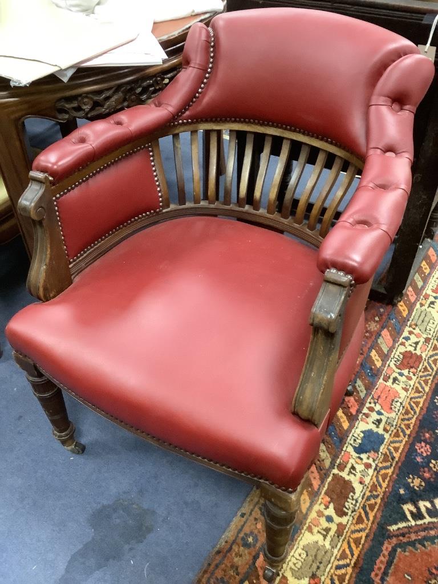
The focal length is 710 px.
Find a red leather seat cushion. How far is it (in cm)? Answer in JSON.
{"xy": [191, 340], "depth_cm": 120.7}
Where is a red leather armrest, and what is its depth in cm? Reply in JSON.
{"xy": [381, 173], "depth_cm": 117.3}
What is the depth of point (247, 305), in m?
1.26
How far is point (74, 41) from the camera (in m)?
1.42
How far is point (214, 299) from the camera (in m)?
1.27
